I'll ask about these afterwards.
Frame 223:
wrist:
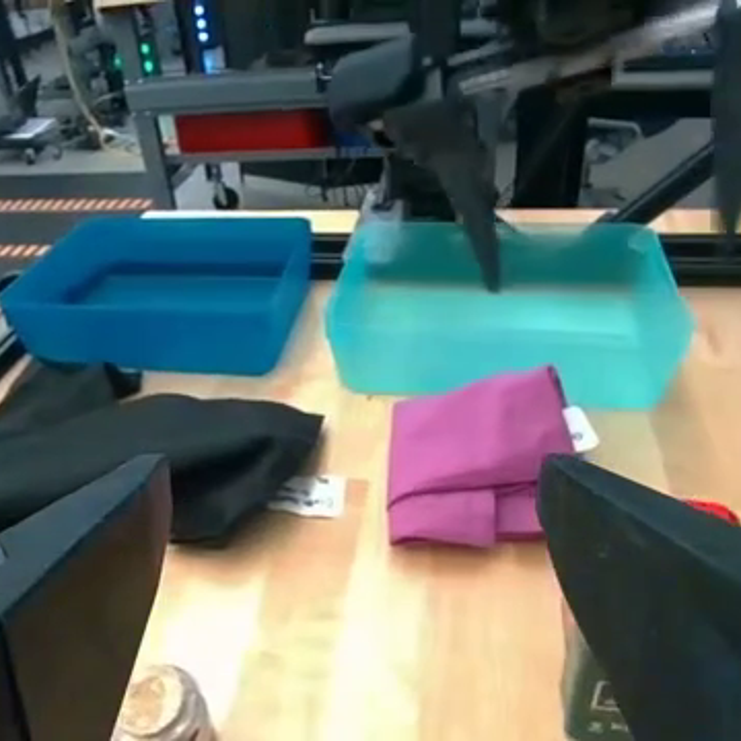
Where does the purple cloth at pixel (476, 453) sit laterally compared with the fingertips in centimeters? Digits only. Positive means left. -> -10.4
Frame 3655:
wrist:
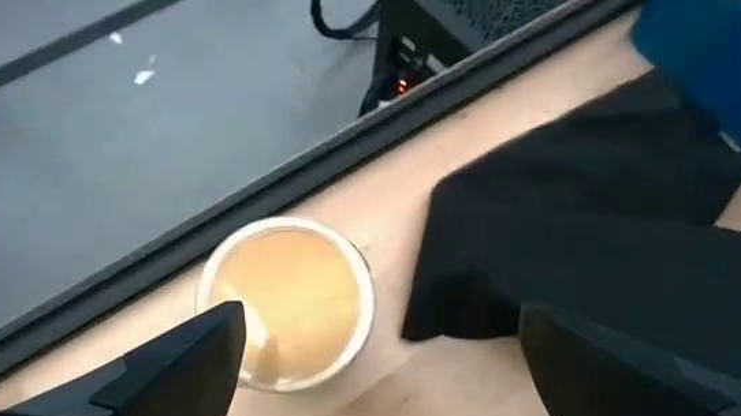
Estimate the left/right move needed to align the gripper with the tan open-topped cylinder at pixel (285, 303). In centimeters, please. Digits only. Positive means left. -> 2.8
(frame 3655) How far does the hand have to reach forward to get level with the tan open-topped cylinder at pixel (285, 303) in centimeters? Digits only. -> 3.3
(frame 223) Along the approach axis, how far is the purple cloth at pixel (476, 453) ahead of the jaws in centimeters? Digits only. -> 27.0
